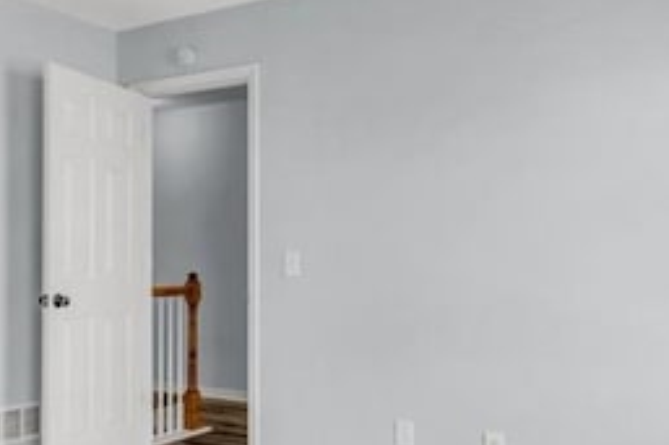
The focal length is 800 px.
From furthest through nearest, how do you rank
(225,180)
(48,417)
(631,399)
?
1. (225,180)
2. (48,417)
3. (631,399)

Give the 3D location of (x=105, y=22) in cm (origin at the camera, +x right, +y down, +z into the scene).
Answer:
(-130, -113, 452)

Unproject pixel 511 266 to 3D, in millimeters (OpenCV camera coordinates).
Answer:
(738, 192, 3425)

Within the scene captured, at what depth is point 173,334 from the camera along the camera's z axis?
5.52 meters

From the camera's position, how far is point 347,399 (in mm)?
3800

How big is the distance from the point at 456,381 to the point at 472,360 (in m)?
0.12

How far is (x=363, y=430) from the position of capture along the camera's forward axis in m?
3.75

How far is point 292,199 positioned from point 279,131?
35cm

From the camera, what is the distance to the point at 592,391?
10.5 ft

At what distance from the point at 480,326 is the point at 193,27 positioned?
2.25m

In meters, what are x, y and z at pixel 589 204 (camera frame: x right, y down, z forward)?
(1.01, -0.07, 3.27)

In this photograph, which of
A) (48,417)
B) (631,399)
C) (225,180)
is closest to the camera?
(631,399)

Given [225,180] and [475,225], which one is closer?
[475,225]

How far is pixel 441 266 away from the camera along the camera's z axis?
3.59 metres

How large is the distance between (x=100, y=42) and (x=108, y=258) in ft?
4.16

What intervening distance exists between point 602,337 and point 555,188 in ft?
2.04

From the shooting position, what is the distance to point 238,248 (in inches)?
257

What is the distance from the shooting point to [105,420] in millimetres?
4214

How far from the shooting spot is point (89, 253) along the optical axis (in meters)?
4.16

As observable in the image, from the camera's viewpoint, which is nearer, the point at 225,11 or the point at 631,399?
the point at 631,399

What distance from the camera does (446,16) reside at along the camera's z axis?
363 centimetres

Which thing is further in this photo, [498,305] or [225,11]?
[225,11]

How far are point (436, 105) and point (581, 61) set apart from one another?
642 mm
